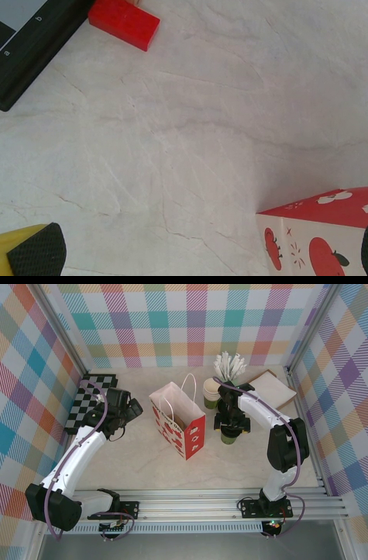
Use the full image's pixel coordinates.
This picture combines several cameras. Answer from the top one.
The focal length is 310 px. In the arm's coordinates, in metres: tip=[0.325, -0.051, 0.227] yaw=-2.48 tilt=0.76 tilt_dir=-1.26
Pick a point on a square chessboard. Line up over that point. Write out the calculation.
Square chessboard: at (22, 9)
Spot straight below the gripper: (143, 217)
Offset right in the image: about -0.113 m
Offset up in the image: about 0.172 m
Image right, in the arm's axes = (cos(yaw), sin(yaw)) = (cos(-2.48), sin(-2.48)) = (-0.789, -0.614)
Image up, in the arm's axes = (-sin(yaw), cos(yaw)) = (0.614, -0.789)
Move = offset right * image right + offset up * image up = -0.113 * (-0.789, -0.614) + 0.172 * (0.614, -0.789) = (0.195, -0.066) m
New position = tip + move = (0.325, -0.051) + (0.195, -0.066) = (0.520, -0.117) m
Distance to move = sqrt(0.195^2 + (-0.066)^2) = 0.206 m
Lined up before moving (within 0.02 m)? 0.206 >= 0.02, so no
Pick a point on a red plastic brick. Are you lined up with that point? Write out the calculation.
Red plastic brick: at (124, 21)
Spot straight below the gripper: (143, 217)
Offset right in the image: about -0.030 m
Offset up in the image: about 0.188 m
Image right, in the arm's axes = (cos(yaw), sin(yaw)) = (cos(-2.48), sin(-2.48)) = (-0.789, -0.614)
Image up, in the arm's axes = (-sin(yaw), cos(yaw)) = (0.614, -0.789)
Move = offset right * image right + offset up * image up = -0.030 * (-0.789, -0.614) + 0.188 * (0.614, -0.789) = (0.139, -0.130) m
New position = tip + move = (0.325, -0.051) + (0.139, -0.130) = (0.464, -0.181) m
Distance to move = sqrt(0.139^2 + (-0.130)^2) = 0.190 m
Lined up (within 0.02 m)? 0.190 >= 0.02, so no
